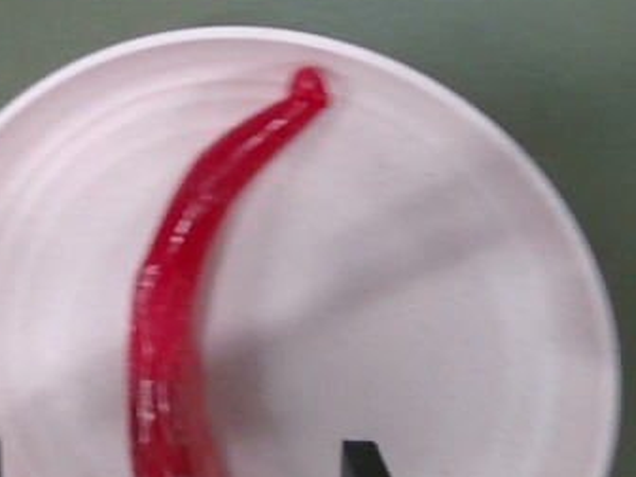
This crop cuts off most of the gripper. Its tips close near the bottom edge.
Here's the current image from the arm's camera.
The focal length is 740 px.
<question>how far ahead of the gripper tips is the chili pepper at (192,345) along its axis
In centimeters, please.</question>
<answer>6 cm</answer>
<question>What lateral and vertical jog brings the TCP onto the line toward the chili pepper at (192,345) in centimeters?</question>
<answer>right 0 cm, then up 1 cm</answer>
